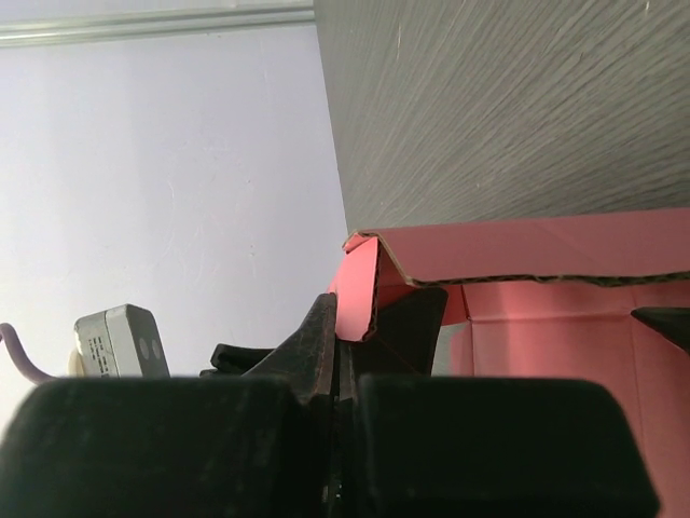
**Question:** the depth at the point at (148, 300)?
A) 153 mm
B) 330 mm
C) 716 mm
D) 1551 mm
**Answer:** C

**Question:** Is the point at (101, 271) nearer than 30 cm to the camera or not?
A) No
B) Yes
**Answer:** A

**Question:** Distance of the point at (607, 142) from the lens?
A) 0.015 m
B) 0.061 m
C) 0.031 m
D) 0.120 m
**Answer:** D

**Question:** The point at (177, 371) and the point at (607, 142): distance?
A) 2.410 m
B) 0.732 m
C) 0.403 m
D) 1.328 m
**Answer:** B

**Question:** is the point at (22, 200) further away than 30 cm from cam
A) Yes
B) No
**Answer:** A

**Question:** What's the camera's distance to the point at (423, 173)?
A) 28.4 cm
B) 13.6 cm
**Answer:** A

